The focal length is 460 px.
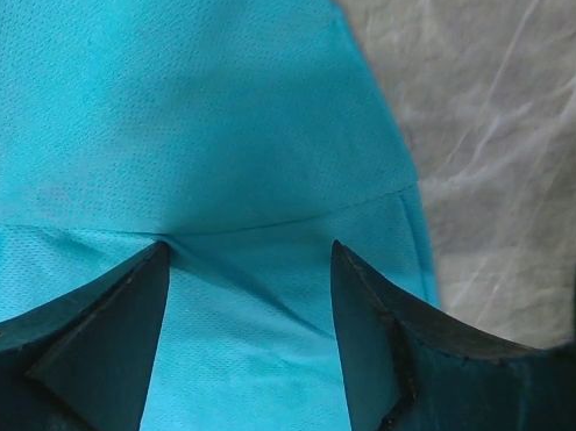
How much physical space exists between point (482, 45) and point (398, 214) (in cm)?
5.6

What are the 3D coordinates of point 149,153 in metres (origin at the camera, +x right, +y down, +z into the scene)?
(-0.041, -0.018, 0.134)

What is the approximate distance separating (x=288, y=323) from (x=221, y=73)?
0.092 m

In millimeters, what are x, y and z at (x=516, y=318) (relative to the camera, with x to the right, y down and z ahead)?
(85, 39, 176)

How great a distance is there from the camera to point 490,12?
0.407 ft

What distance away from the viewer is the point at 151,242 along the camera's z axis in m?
0.148

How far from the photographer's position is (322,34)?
123 millimetres

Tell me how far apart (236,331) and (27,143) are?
9.4 centimetres

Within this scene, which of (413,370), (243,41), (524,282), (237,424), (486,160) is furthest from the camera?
(237,424)

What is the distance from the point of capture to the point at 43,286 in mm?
152

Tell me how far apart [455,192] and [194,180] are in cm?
8.3

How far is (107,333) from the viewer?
0.302ft

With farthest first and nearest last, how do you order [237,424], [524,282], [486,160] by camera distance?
1. [237,424]
2. [524,282]
3. [486,160]

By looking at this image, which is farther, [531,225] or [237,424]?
[237,424]

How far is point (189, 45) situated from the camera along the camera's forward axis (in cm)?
12.1

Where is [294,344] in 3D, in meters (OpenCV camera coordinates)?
(0.002, 0.048, 0.174)

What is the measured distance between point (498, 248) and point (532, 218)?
0.014 m

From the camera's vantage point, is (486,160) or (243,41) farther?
(486,160)

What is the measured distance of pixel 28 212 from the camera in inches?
5.48

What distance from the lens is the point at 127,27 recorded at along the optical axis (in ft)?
0.386

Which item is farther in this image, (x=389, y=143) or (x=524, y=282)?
(x=524, y=282)

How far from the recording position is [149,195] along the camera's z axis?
0.460 ft

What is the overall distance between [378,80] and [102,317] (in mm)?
95
